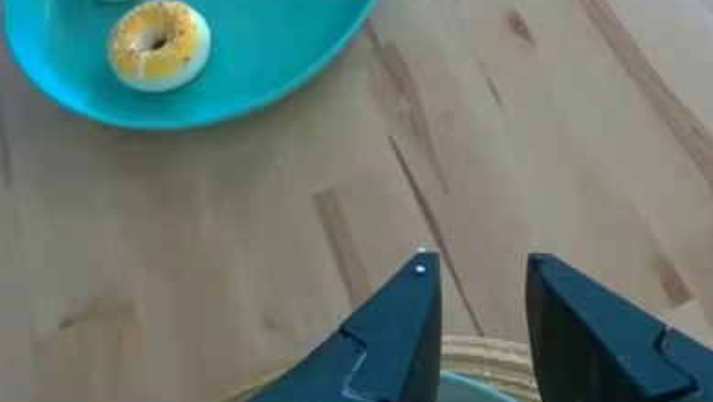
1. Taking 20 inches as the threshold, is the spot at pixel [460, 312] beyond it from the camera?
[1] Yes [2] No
[2] No
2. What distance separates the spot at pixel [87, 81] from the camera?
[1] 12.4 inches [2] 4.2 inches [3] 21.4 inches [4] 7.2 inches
[1] 12.4 inches
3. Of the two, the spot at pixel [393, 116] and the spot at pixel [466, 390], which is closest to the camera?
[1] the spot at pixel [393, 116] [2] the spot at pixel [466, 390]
[2] the spot at pixel [466, 390]
